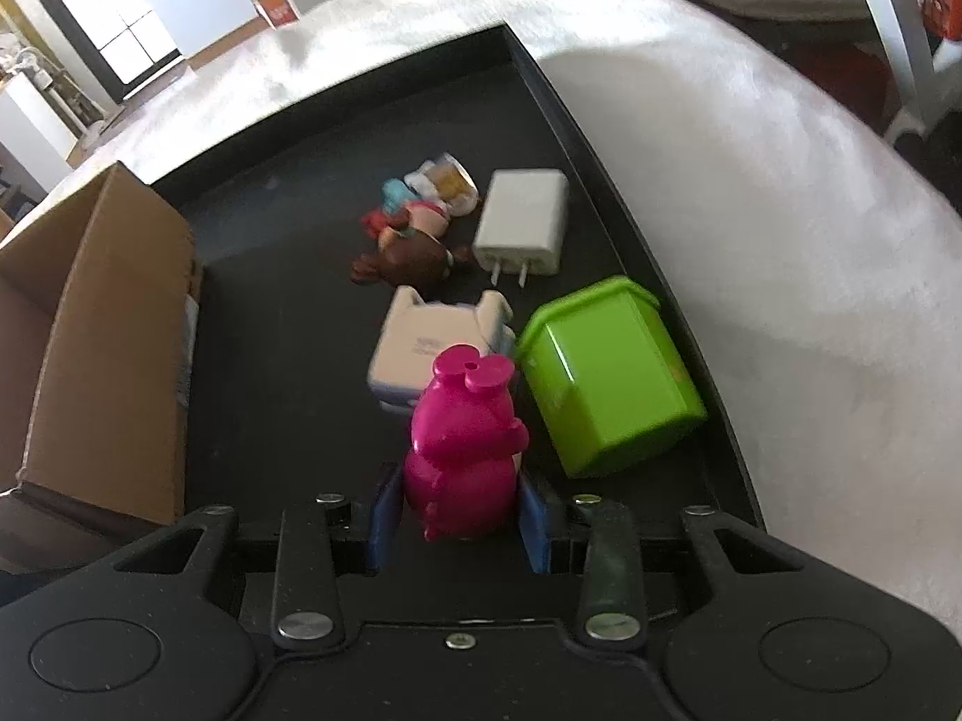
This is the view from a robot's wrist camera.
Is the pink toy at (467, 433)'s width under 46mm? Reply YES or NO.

YES

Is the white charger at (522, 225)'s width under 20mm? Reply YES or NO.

NO

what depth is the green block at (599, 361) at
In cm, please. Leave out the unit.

14.1

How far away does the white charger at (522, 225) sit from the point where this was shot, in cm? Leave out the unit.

20.6

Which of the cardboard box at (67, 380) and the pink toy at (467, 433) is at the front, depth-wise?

pink toy

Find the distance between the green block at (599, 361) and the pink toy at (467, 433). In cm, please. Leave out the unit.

5.0

